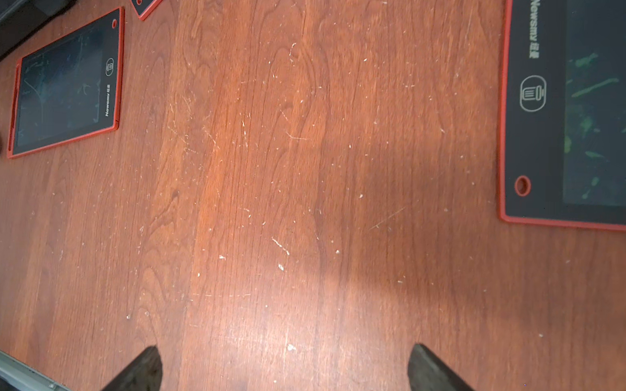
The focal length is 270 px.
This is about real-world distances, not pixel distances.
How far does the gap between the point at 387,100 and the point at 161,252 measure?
22.9 centimetres

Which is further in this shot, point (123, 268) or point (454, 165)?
point (123, 268)

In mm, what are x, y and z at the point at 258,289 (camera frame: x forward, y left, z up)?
(210, 44, -70)

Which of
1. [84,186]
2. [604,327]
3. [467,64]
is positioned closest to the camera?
[604,327]

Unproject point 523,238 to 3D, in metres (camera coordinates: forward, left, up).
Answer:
(0.169, -0.122, -0.024)

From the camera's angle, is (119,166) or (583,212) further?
(119,166)

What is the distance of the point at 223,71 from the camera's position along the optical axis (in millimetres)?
251

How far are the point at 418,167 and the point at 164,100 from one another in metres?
0.244

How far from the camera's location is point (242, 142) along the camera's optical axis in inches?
9.22

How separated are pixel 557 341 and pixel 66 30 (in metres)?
0.556

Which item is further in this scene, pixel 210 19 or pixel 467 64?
pixel 210 19

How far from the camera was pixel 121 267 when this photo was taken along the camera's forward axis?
25.4 cm

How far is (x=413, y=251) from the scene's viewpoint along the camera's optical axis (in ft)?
0.604

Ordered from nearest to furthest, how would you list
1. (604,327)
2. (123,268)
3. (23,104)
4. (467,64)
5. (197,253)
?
1. (604,327)
2. (467,64)
3. (197,253)
4. (123,268)
5. (23,104)

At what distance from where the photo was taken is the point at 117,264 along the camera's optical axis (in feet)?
0.840

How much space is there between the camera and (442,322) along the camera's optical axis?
0.173 meters

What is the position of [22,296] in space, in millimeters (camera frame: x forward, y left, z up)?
(293, 353, -115)

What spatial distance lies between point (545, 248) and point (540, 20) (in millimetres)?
130

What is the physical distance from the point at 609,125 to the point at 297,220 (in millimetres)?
189

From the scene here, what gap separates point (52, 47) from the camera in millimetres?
333

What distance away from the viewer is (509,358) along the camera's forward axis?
0.162 m

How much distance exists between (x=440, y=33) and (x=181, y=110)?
0.225 metres

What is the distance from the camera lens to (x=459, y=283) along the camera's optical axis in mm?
174
